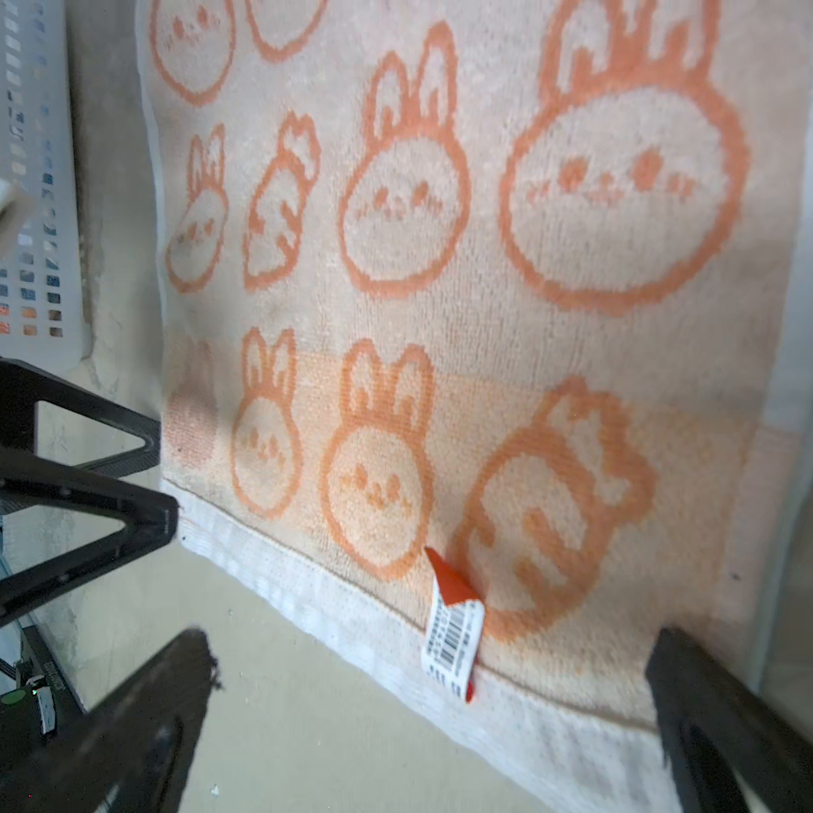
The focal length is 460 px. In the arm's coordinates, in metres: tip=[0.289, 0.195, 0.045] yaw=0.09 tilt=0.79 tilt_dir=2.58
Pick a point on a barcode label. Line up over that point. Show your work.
Barcode label: at (455, 622)
Where the gripper would land: (504, 603)
Gap right in the picture ≈ -0.015 m
Gap up in the picture ≈ -0.009 m
Picture right, in the arm's axes = (cos(yaw), sin(yaw)) = (cos(0.09), sin(0.09)) = (0.996, 0.090)
Picture up, in the arm's axes = (-sin(yaw), cos(yaw)) = (-0.090, 0.996)
Move = gap right × picture right + gap up × picture up = -0.015 × (0.996, 0.090) + (-0.009) × (-0.090, 0.996) = (-0.014, -0.010) m
New position = tip + move = (0.289, 0.195) + (-0.014, -0.010) = (0.275, 0.185) m
Length of the move = √((-0.014)² + (-0.010)²) = 0.017 m
Lined up before the move (within 0.02 m)? 0.017 < 0.02, so yes
